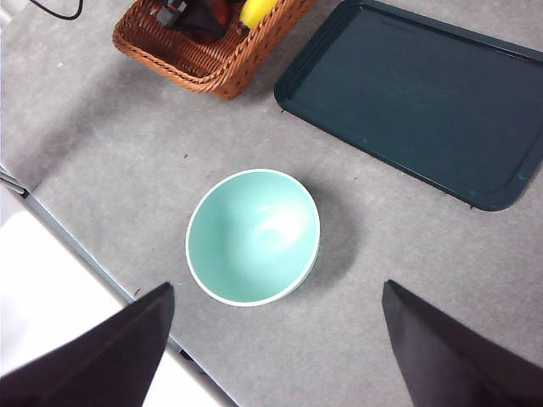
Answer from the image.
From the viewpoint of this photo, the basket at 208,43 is 48.5cm away.
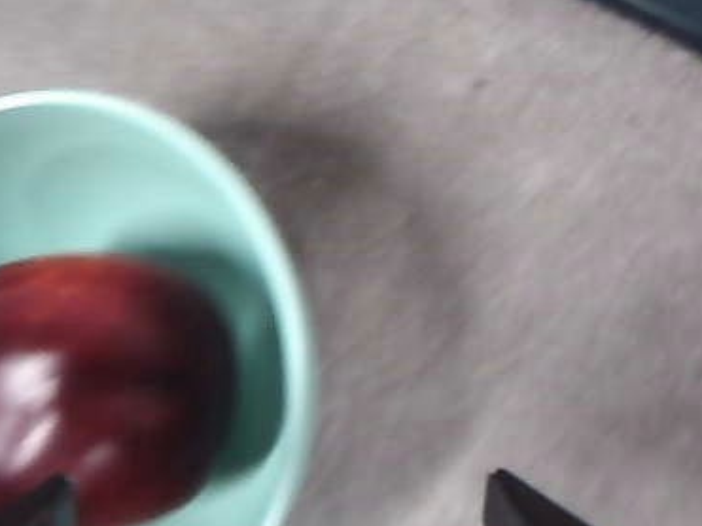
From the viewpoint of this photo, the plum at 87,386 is 16.3cm away.
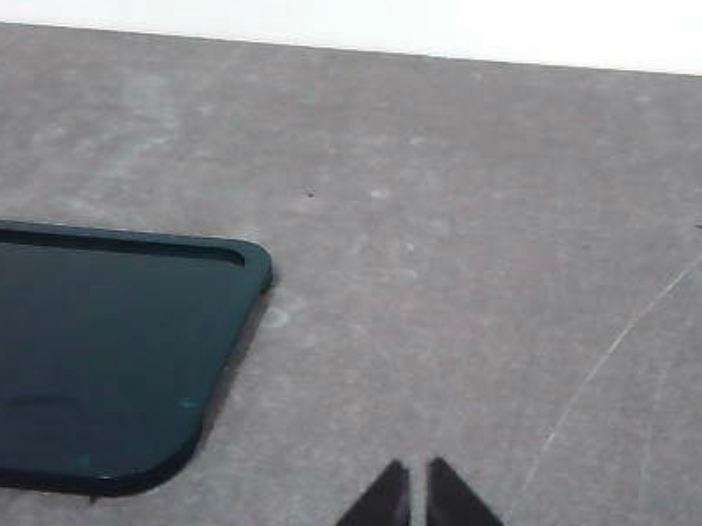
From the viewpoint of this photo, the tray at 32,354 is 33.0cm away.
